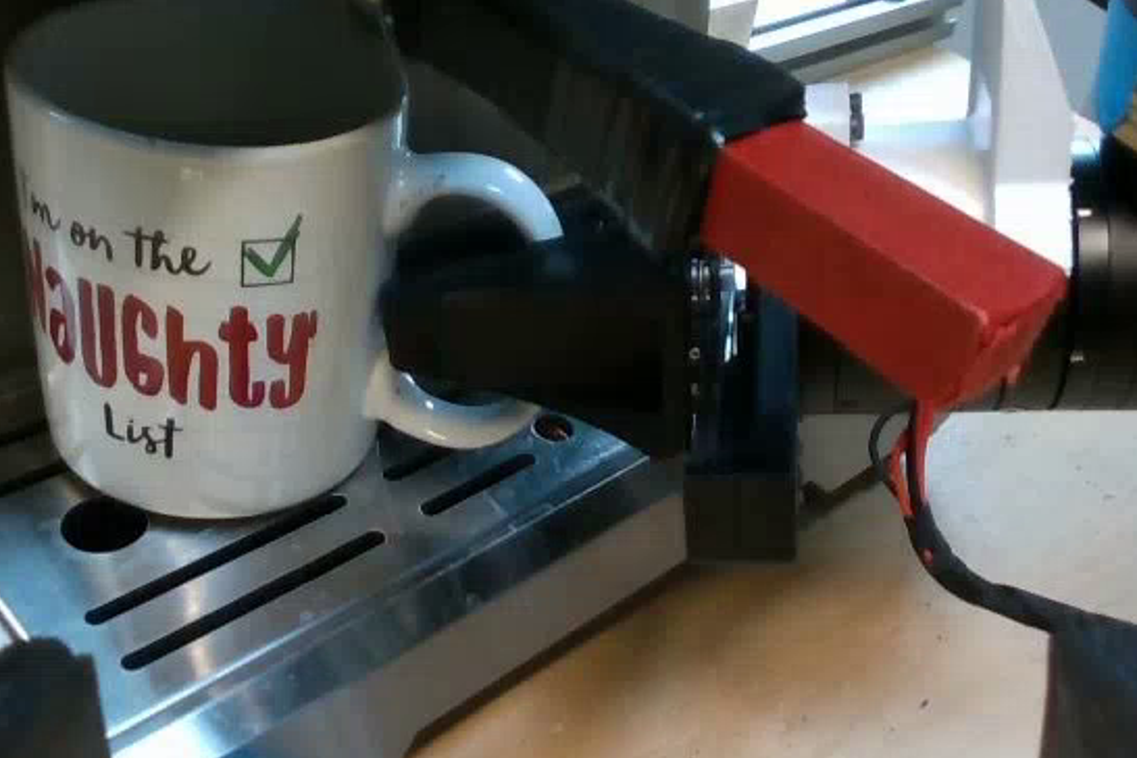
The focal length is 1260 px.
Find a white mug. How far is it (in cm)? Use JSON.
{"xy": [221, 184], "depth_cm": 23.6}
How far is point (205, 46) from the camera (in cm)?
26.5
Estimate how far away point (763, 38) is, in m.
0.616
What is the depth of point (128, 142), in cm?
23.2
